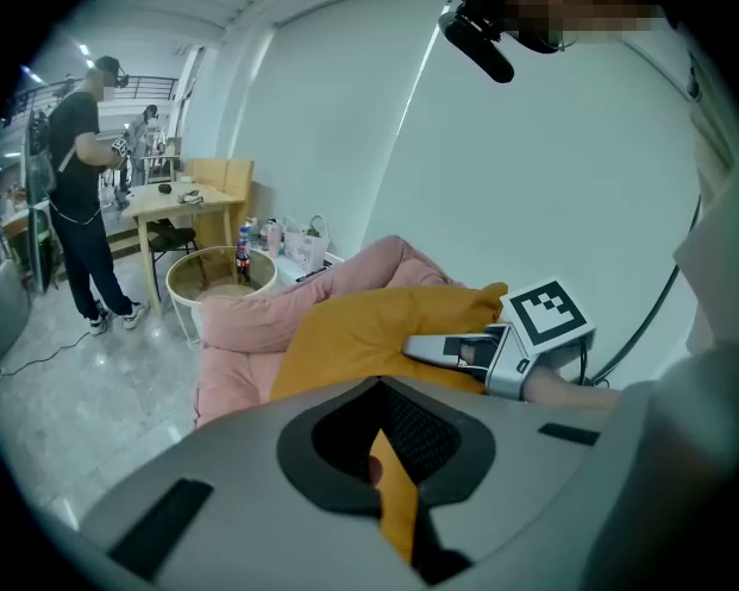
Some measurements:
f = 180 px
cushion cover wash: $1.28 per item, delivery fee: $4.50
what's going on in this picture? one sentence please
a wrist or gripper camera looks over a pink sofa with a mustard yellow cushion in a bright room, with a hand wearing a device with a black and white marker on it and people standing near a wooden table in the background.
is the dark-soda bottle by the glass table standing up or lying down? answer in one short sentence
it's standing upright.
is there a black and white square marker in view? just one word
yes
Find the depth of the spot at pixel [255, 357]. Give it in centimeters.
The depth of the spot at pixel [255, 357] is 49.8 cm.
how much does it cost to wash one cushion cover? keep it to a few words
$1.28 per item
